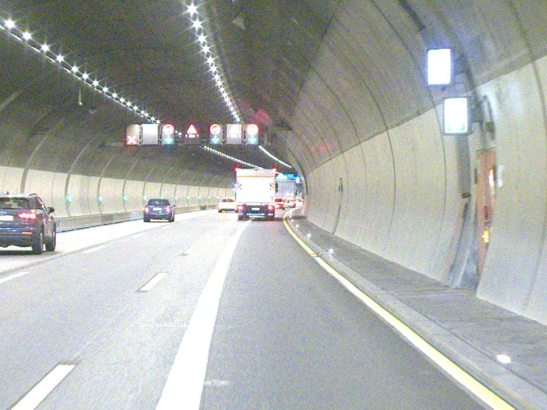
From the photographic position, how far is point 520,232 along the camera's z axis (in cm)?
2224

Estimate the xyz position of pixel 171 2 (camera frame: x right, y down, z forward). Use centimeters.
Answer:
(-345, -683, 5687)

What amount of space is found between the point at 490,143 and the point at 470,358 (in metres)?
9.92

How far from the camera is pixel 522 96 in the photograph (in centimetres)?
2178

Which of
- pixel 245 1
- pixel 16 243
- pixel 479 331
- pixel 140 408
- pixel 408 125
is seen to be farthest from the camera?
pixel 245 1

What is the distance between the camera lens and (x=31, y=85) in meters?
73.7

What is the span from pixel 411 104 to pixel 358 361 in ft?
65.3

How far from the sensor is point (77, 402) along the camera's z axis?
1183 centimetres

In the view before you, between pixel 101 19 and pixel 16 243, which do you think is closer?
pixel 16 243

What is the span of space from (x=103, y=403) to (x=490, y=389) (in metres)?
3.47

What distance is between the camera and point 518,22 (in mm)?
20355

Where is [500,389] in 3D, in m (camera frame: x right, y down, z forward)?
(1.80, 1.45, 13.30)

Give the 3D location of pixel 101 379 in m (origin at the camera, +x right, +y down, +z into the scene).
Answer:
(-1.39, 1.41, 13.51)

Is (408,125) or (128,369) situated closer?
(128,369)

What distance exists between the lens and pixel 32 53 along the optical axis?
6640 centimetres

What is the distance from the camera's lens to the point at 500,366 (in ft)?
49.3

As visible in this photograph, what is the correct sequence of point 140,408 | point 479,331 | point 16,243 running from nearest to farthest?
point 140,408 → point 479,331 → point 16,243

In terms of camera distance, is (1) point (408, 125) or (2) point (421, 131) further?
(1) point (408, 125)

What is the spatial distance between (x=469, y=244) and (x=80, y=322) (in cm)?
894

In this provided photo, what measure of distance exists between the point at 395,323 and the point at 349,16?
51.6ft

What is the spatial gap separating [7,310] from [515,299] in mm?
6404

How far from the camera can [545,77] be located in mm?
19942

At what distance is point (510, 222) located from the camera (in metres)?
23.4
